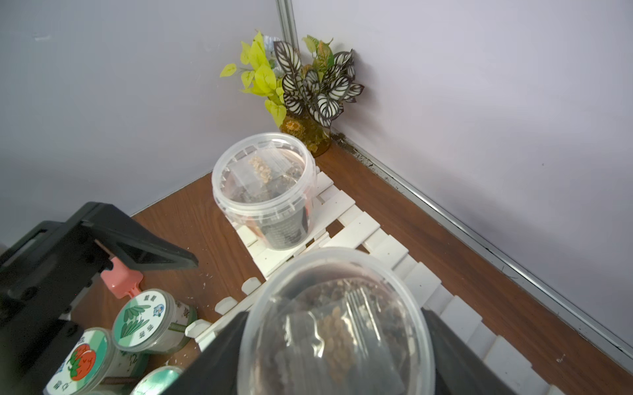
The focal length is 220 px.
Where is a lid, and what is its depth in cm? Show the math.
Position in the image: (337, 336)
Edges: (247, 321), (424, 321)
Size in pixels = 424 - 247 = 177 px
Physical size ≈ 6.5 cm
Distance = focal length * physical size / size in pixels = 220 * 6.5 / 177 = 8.1 cm
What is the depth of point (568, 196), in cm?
31.8
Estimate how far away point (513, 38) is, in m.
0.276
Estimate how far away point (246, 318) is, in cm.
8.3
